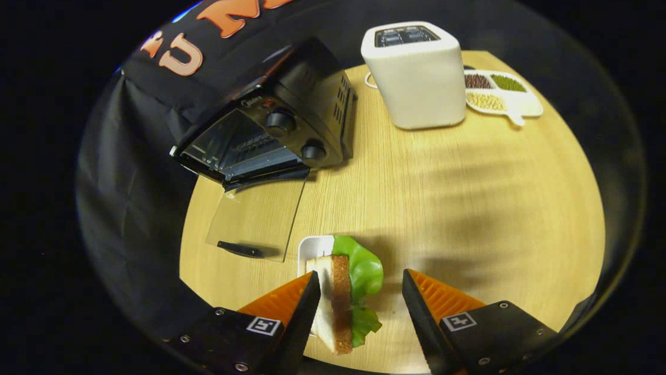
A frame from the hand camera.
Of the point at (252,99) and the point at (365,170), the one nearer the lens is the point at (252,99).
A string stretched from the point at (329,118) to the point at (365,170) would measure 10.5 cm.
In this image, the depth of the point at (329,118) is roughly 27.1 cm.
In this image, the depth of the point at (246,244) is roughly 35.8 cm.
